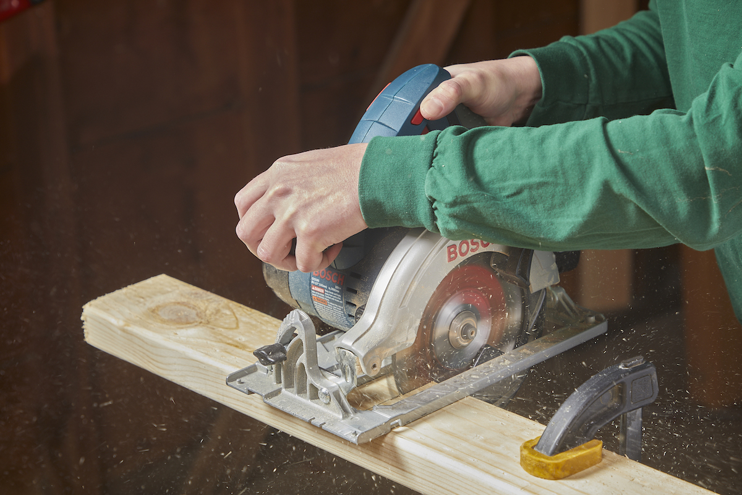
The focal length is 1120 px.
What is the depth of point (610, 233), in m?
1.036
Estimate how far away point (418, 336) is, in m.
1.193
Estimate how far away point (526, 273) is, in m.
1.259
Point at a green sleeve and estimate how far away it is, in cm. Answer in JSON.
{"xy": [604, 73], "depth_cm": 139.2}
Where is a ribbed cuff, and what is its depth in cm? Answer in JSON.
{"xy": [397, 181], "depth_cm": 105.9}
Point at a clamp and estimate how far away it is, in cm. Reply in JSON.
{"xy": [591, 417], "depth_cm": 105.3}
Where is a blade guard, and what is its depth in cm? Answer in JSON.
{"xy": [420, 286], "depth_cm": 116.9}
